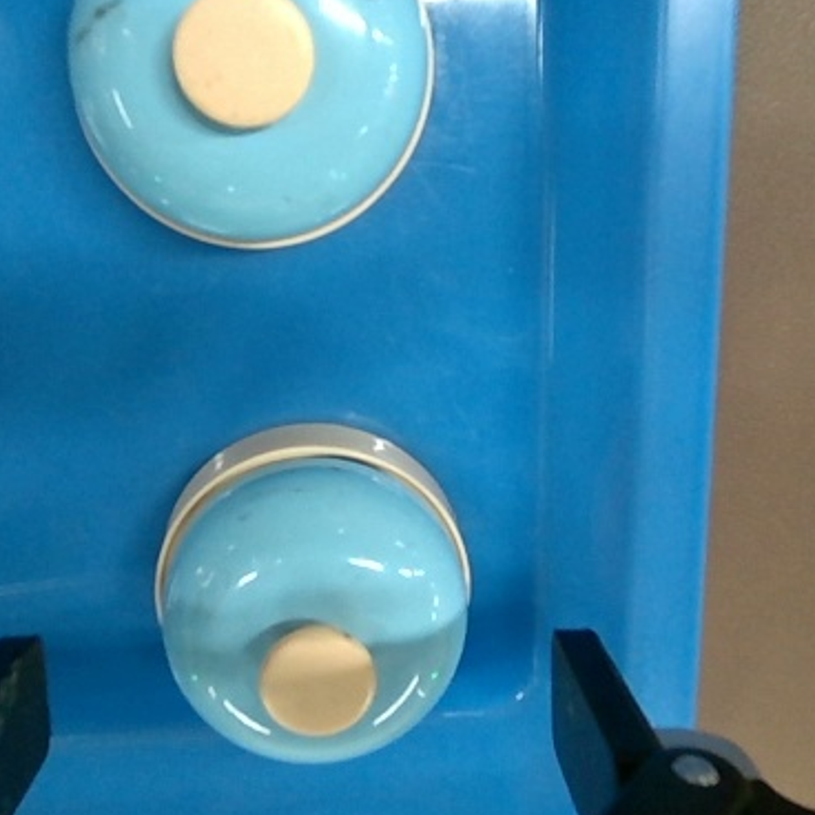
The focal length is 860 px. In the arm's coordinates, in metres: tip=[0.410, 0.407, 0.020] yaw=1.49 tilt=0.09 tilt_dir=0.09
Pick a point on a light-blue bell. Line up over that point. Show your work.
Light-blue bell: at (311, 601)
Going straight down, the gripper lands at: (298, 647)
Error right in the picture ≈ 0.003 m
Error up in the picture ≈ 0.017 m
Picture right, in the arm's axes = (cos(yaw), sin(yaw)) = (cos(1.49), sin(1.49)) = (0.081, 0.997)
Picture up, in the arm's axes = (-sin(yaw), cos(yaw)) = (-0.997, 0.081)
Move = error right × picture right + error up × picture up = 0.003 × (0.081, 0.997) + 0.017 × (-0.997, 0.081) = (-0.017, 0.004) m
New position = tip + move = (0.410, 0.407) + (-0.017, 0.004) = (0.393, 0.411) m
Distance to move = √((-0.017)² + 0.004²) = 0.017 m
Lined up before the move (within 0.02 m)? 0.017 < 0.02, so yes
